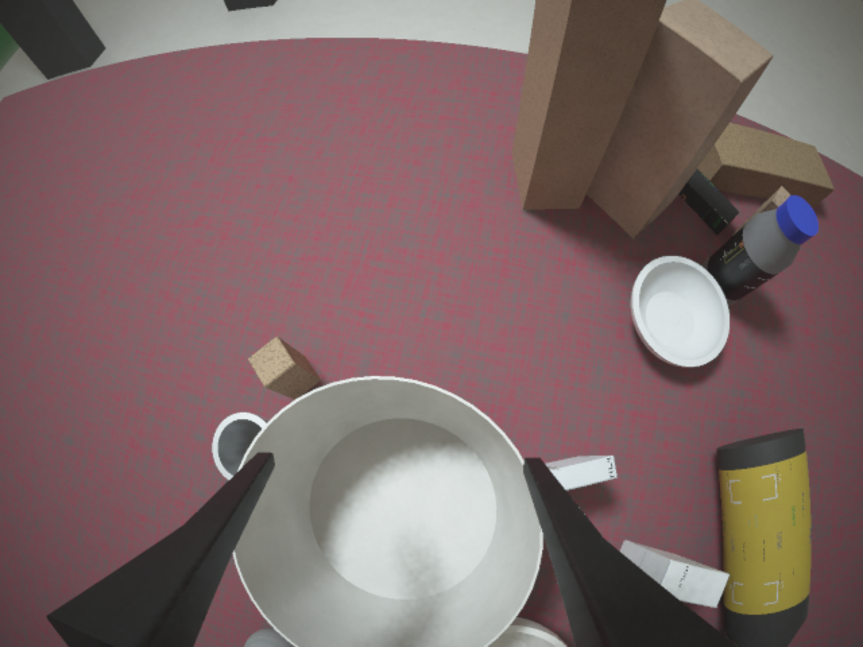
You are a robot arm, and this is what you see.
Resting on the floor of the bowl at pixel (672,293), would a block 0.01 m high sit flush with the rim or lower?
yes
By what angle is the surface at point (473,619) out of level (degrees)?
84 degrees
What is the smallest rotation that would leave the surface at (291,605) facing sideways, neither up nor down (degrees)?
5 degrees
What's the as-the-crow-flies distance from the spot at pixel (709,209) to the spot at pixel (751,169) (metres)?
0.06 m
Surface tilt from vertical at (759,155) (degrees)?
90 degrees
